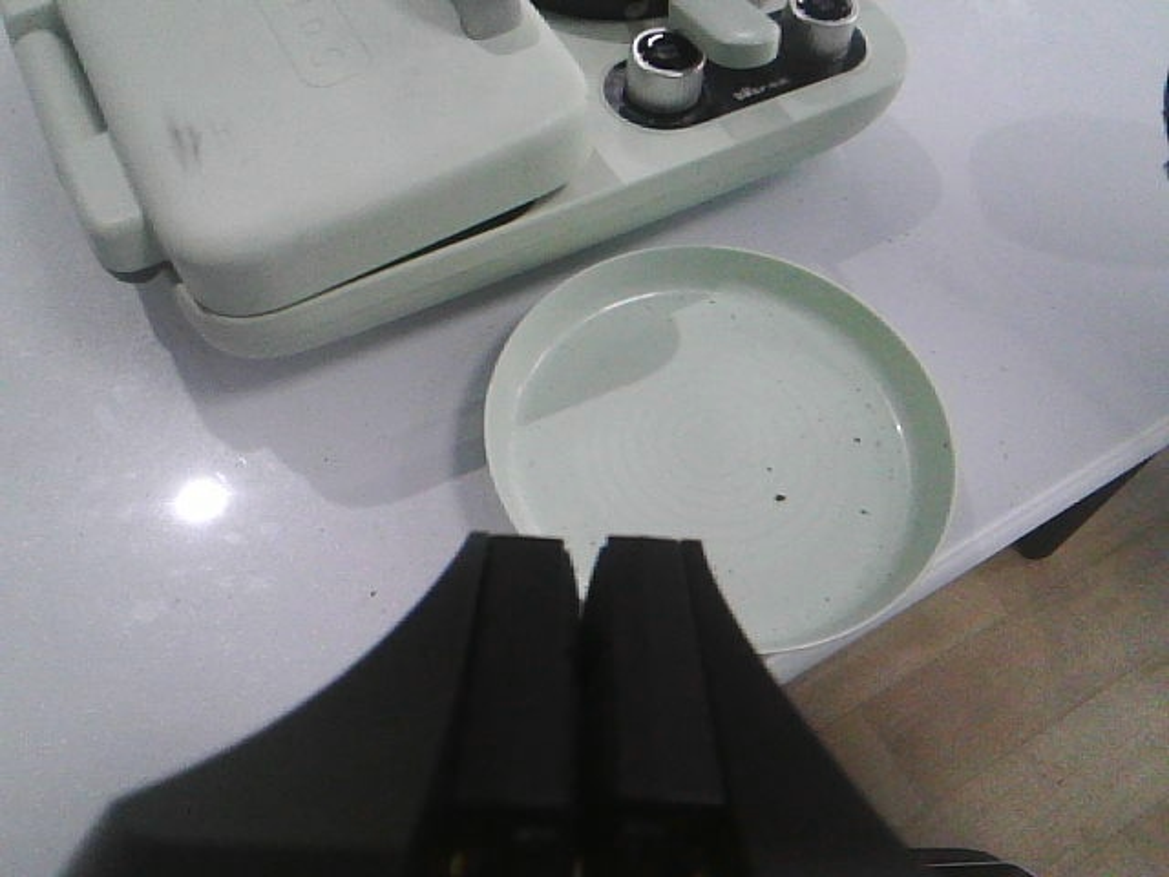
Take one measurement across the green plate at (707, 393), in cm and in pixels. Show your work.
True size: about 18.4 cm
Edges: (505, 348), (945, 526)
Apparent size = sqrt((945 - 505)^2 + (526 - 348)^2) = 475 px
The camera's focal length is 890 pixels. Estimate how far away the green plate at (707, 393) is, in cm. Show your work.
Depth = focal length * true size / apparent size = 890 * 18.4 / 475 = 34.5 cm
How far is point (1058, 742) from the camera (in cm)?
107.0
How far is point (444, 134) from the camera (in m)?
0.320
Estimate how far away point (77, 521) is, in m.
0.338
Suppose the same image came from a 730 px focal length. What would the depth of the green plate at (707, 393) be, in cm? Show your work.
Depth = focal length * true size / apparent size = 730 * 18.4 / 475 = 28.3 cm
